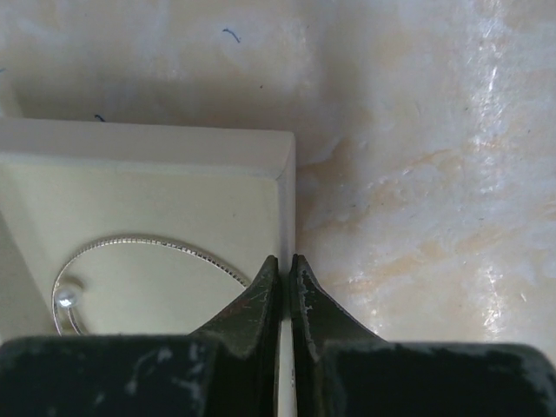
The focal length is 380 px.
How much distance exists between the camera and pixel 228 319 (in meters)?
0.09

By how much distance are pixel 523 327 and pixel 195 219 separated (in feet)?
0.50

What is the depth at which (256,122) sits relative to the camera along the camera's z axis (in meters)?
0.14

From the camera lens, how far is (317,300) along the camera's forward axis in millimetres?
97

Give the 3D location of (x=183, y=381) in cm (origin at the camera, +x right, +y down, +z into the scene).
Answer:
(-0.8, 1.4, 3.1)

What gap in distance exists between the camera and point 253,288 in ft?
0.35

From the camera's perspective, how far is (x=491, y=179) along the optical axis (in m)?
0.13

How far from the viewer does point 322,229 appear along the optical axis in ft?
0.52

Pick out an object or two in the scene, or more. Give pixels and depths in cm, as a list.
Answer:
- tray [146, 143]: 12.3 cm

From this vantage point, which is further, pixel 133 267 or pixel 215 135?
pixel 133 267

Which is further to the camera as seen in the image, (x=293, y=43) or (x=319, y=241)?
(x=319, y=241)

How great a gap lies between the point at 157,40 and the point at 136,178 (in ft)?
0.16

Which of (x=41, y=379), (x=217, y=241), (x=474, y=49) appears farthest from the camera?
(x=217, y=241)

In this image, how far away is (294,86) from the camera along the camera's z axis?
130 millimetres

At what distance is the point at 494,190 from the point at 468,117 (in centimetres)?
3.0

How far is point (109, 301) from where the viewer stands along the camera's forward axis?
0.18 metres

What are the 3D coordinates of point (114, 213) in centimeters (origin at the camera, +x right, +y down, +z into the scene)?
(-6.5, 0.2, 15.2)

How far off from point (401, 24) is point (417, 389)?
11.2 centimetres
